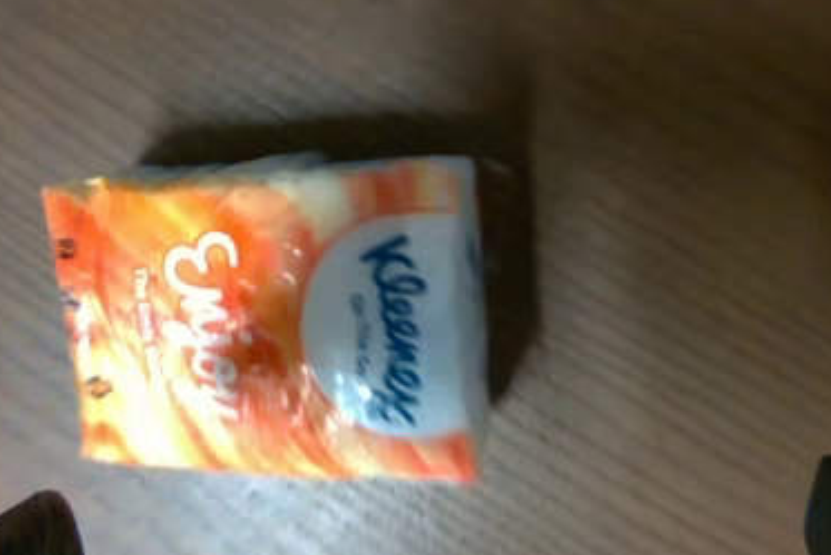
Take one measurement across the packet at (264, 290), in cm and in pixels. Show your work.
Physical span: about 5.0 cm
Edges: (258, 167), (275, 474)
Span in pixels = sqrt((275 - 258)^2 + (474 - 167)^2) = 307 px
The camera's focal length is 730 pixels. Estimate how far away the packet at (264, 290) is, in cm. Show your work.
Depth = focal length * physical span / span in pixels = 730 * 5.0 / 307 = 11.9 cm
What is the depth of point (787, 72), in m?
0.12
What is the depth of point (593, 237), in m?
0.13
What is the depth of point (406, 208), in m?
0.11
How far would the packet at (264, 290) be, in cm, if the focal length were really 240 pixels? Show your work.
Depth = focal length * physical span / span in pixels = 240 * 5.0 / 307 = 3.9 cm
